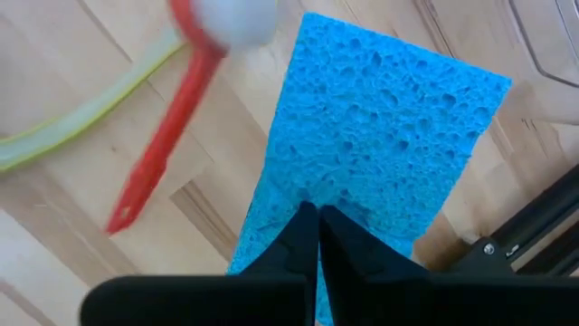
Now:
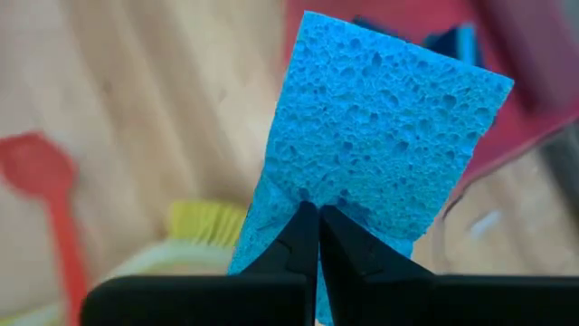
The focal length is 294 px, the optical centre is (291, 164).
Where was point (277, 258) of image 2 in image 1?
on the gripper
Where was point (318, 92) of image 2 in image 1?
moved
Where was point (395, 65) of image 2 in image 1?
moved
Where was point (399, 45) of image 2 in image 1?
moved
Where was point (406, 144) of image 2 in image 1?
moved
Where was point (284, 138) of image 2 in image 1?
moved
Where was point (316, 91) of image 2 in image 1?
moved
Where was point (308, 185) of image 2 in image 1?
moved
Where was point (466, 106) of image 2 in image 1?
moved
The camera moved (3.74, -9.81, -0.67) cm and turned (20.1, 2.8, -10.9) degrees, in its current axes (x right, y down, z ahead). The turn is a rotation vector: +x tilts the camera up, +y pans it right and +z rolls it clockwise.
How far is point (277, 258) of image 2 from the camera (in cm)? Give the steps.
Match in image 1: it moves with the camera, so can't triangulate
Depth: about 6.5 cm
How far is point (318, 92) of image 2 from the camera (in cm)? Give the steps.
Match in image 1: it moved, so can't triangulate
Depth: about 10.3 cm
